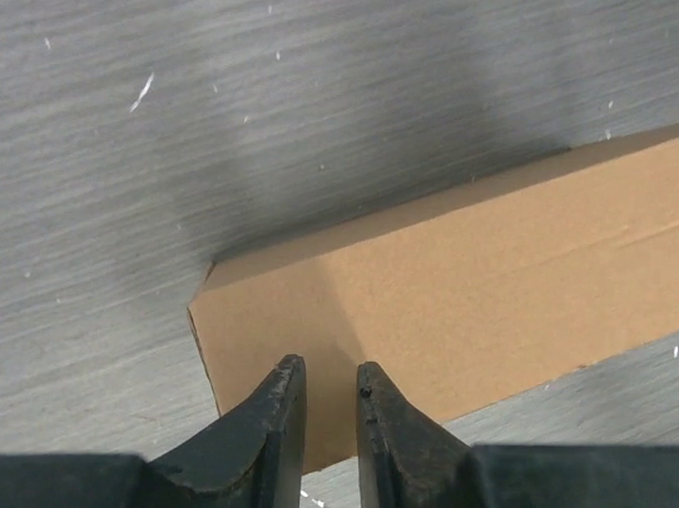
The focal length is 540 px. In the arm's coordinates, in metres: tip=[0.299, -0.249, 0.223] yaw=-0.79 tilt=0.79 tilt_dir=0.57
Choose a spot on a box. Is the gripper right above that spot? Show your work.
Box: at (501, 282)
Going straight down, the gripper lands at: (322, 362)
Gap right in the image ≈ 0.056 m
Gap up in the image ≈ 0.023 m
Image right, in the arm's axes = (cos(yaw), sin(yaw)) = (cos(-0.79), sin(-0.79)) = (0.704, -0.710)
Image up, in the arm's axes = (-sin(yaw), cos(yaw)) = (0.710, 0.704)
Move = gap right × image right + gap up × image up = 0.056 × (0.704, -0.710) + 0.023 × (0.710, 0.704) = (0.056, -0.024) m
Goal = tip + move = (0.299, -0.249) + (0.056, -0.024) = (0.355, -0.273) m
Length of the move = √(0.056² + (-0.024)²) = 0.061 m
Lined up (within 0.02 m)? 0.061 ≥ 0.02, so no
